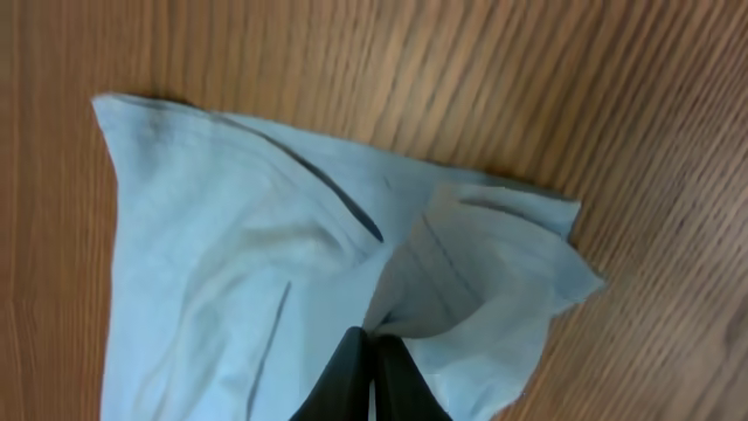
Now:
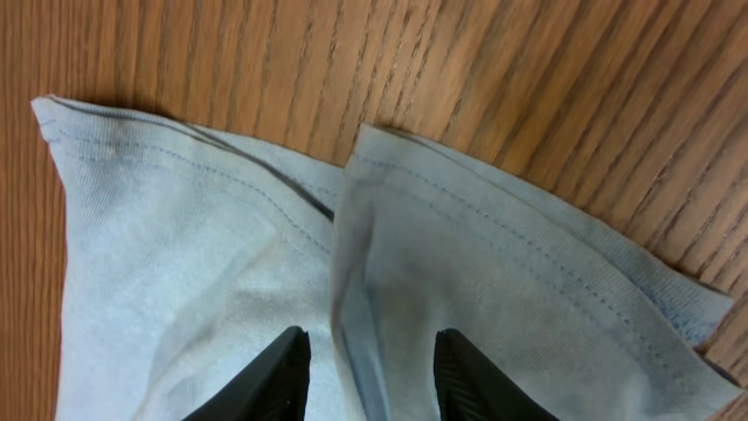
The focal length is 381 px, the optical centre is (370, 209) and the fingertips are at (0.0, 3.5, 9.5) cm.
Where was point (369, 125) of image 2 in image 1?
[335, 101]
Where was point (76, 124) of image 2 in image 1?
[127, 114]
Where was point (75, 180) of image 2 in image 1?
[122, 157]
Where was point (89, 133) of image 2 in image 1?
[136, 121]
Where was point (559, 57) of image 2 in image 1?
[456, 45]
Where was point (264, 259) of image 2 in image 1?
[265, 205]
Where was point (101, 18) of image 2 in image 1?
[140, 38]
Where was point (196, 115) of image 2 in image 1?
[212, 102]
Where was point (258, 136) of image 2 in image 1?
[257, 114]
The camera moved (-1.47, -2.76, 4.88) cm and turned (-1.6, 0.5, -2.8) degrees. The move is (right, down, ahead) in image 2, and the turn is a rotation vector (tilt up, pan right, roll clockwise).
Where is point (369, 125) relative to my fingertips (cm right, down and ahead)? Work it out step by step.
Same point in image 1: (335, 101)
Lens distortion: small
Corrected for the turn = (335, 101) rotated by (1.6, -0.5, 2.8) degrees = (337, 88)
Shift in y = 88 − 125 = -37 px
Pixels from centre = 88 − 209 = -121 px
Depth = (focal length × move down − pixels from centre × move ahead) / shift = (381 × (-2.76) − (-121) × 4.88) / (-37) = (-1051.56 − (-590.48)) / (-37) = -461.08 / (-37) = 12.5 cm
Right of the camera = (x − centre x) × depth / focal length = (369 − 370) × 12.5 / 381 = 0.0 cm
Down from the camera = (y − centre y) × depth / focal length = (125 − 209) × 12.5 / 381 = -2.8 cm
Offset = (right, down, depth) − fingertips = (0.0, -2.8, 12.5) − (0.0, 3.5, 9.5) = (0.0, -6.3, 3.0) cm
Between the fingers? no
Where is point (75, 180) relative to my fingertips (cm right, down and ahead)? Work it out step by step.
Same point in image 1: (122, 157)
Lens distortion: small
Corrected for the turn = (122, 157) rotated by (1.6, -0.5, 2.8) degrees = (119, 134)
Shift in y = 134 − 180 = -46 px
Pixels from centre = 134 − 209 = -75 px
Depth = (focal length × move down − pixels from centre × move ahead) / shift = (381 × (-2.76) − (-75) × 4.88) / (-46) = (-1051.56 − (-366)) / (-46) = -685.56 / (-46) = 14.9 cm
Right of the camera ≈ -11.7 cm
Down from the camera ≈ -1.1 cm
Offset = (right, down, depth) − fingertips = (-11.7, -1.1, 14.9) − (0.0, 3.5, 9.5) = (-11.7, -4.6, 5.4) cm
Between the fingers? no
